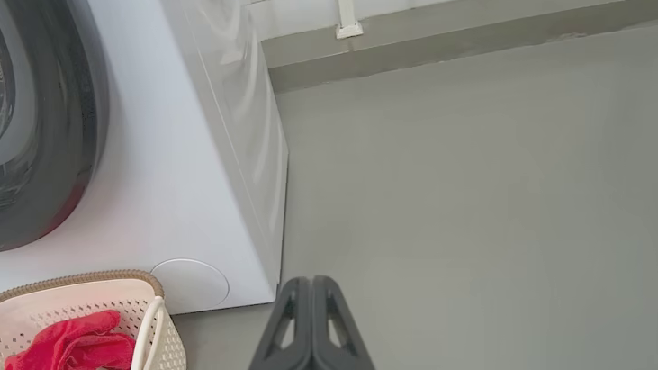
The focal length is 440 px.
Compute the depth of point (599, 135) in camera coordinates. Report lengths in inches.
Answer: 35.5
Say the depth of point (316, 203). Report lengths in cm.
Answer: 86.9
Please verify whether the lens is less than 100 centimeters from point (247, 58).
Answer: yes
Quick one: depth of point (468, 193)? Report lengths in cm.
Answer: 82.0
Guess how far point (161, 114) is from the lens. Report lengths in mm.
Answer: 462
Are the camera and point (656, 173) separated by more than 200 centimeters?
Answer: no
